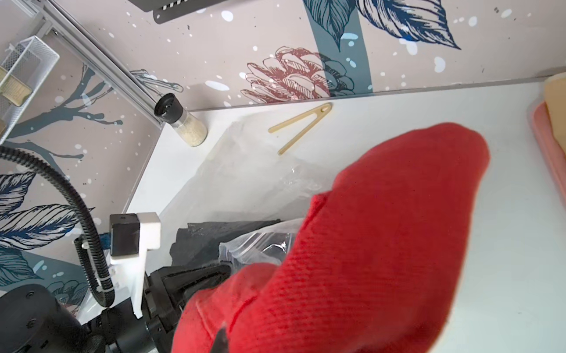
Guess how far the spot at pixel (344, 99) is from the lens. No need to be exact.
approx. 62 centimeters
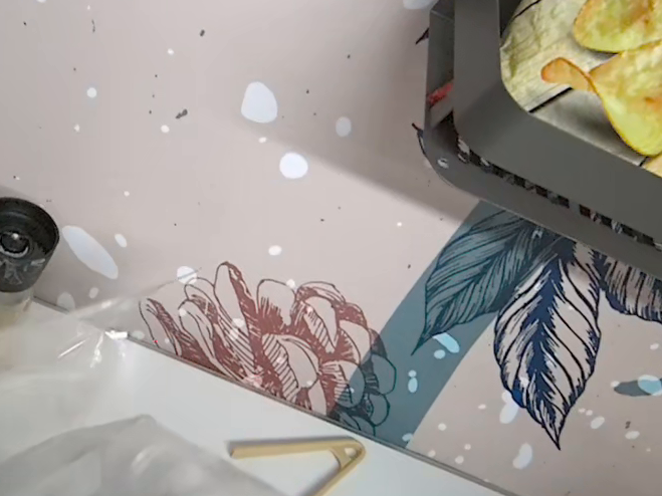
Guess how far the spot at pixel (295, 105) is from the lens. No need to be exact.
approx. 54 centimeters
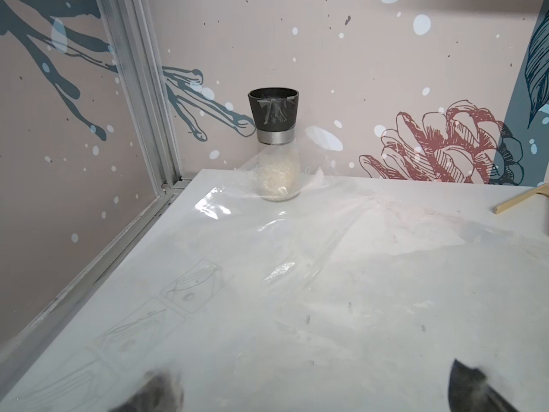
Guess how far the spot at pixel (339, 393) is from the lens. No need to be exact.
approx. 19 centimeters
